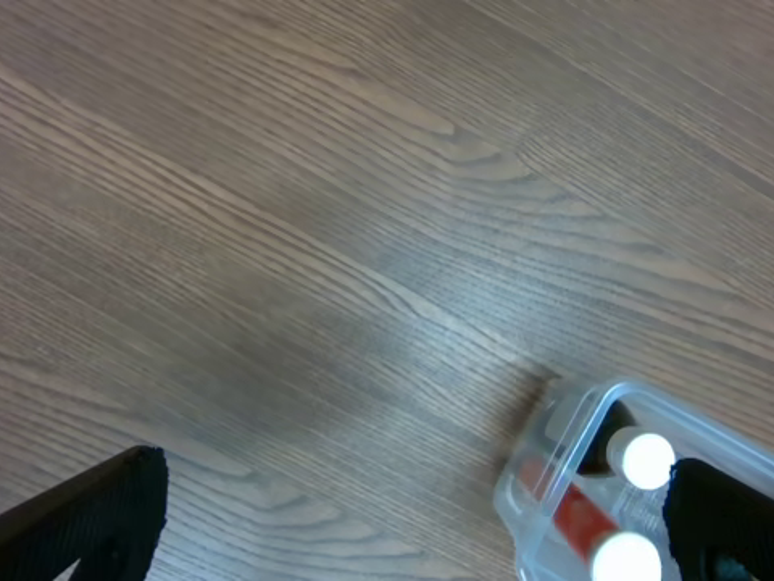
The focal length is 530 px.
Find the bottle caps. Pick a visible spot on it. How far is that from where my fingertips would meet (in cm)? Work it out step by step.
Where the fingertips would meet: pixel (409, 477), depth ≈ 9.5 cm
Bottle caps: pixel (647, 460), depth ≈ 27.8 cm
Ahead = object depth - fingertip depth = 27.8 - 9.5 = 18.3 cm
Right of the fingertips ≈ 12.5 cm
Down from the fingertips ≈ 5.6 cm
Total distance = sqrt(ahead^2 + right^2 + down^2) = sqrt(18.3^2 + 12.5^2 + 5.6^2) = 22.9 cm
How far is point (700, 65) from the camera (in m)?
0.414
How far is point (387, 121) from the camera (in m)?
0.379
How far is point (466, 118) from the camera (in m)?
0.387
